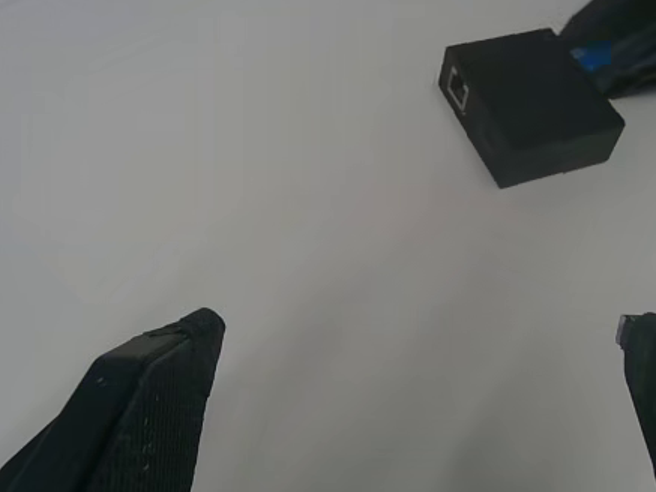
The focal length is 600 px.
Which one is less deep in the scene, the spot at (443, 51) or the spot at (571, 65)?
The spot at (571, 65).

Roughly how far is the spot at (188, 395) from the spot at (571, 65) in the actual scene in centimetres?
18.6 cm.

How far is the spot at (188, 395) from me, looking through this camera in centimetres?
8.7 cm.

Measure how far the spot at (443, 51) and the spot at (584, 95) are from each other. [centimetres]
6.5 cm.

Estimate depth: the spot at (584, 95). [centimetres]
20.2 cm.

When you look at this photo, can you tell me which of the two, the spot at (395, 273) or the spot at (376, 423), is positioned farther away from the camera that took it?
The spot at (395, 273).

From where this photo was taken, how far away is the spot at (409, 387) in centimetres?
15.7 cm.

